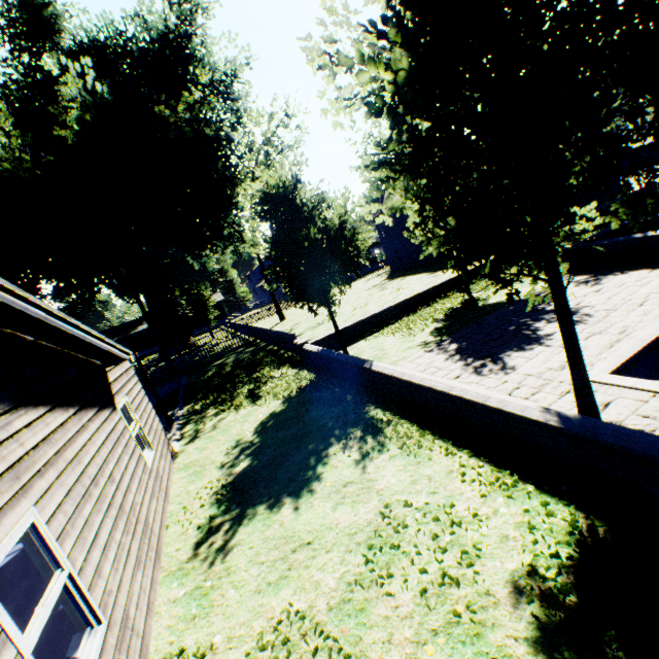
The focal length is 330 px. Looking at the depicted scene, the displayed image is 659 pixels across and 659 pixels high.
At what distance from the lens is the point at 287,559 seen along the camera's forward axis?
4.86 metres

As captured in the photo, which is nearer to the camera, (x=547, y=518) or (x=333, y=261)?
(x=547, y=518)

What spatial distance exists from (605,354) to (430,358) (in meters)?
4.20

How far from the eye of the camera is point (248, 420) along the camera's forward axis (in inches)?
423

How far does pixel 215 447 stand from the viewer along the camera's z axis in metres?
9.65

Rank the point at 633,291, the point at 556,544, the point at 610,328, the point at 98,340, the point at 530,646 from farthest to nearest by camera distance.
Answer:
the point at 633,291 → the point at 610,328 → the point at 98,340 → the point at 556,544 → the point at 530,646

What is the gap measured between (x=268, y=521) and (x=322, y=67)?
719cm

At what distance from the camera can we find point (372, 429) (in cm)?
745

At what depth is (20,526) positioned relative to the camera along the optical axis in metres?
3.09

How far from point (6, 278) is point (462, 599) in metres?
40.1

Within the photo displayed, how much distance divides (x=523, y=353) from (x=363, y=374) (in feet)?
13.6

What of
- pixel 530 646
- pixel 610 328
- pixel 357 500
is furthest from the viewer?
pixel 610 328

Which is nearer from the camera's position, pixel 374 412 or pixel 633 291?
pixel 374 412

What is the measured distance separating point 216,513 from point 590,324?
9.89 metres

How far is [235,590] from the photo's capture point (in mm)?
4680

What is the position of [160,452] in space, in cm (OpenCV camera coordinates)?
(-446, 324, 868)

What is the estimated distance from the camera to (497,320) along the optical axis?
36.6ft

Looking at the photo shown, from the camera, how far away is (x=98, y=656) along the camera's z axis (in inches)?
131

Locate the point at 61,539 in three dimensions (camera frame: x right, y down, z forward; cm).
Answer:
(-291, 228, 358)

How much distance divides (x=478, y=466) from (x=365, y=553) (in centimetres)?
219

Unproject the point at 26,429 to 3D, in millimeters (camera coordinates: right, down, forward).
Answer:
(-3519, 1165, 3824)

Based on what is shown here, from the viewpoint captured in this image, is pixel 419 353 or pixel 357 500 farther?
pixel 419 353

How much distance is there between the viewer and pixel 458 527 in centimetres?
435
